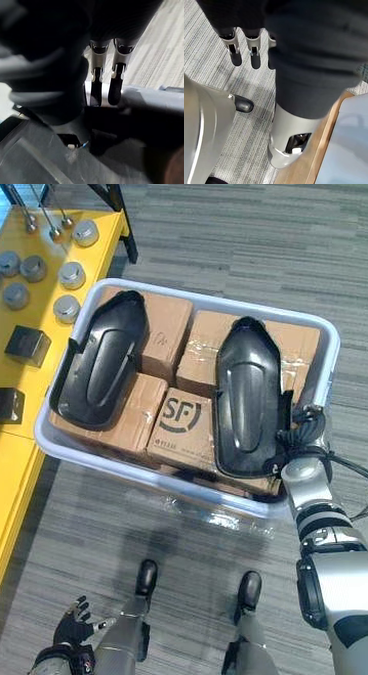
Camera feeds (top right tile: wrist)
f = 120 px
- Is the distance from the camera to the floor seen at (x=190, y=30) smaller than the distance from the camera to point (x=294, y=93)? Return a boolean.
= false
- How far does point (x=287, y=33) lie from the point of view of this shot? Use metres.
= 0.057
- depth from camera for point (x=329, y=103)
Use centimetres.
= 7.1
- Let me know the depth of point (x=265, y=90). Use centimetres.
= 58.4
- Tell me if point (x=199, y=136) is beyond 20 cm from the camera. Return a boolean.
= false
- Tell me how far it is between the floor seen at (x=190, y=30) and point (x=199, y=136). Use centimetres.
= 65.3
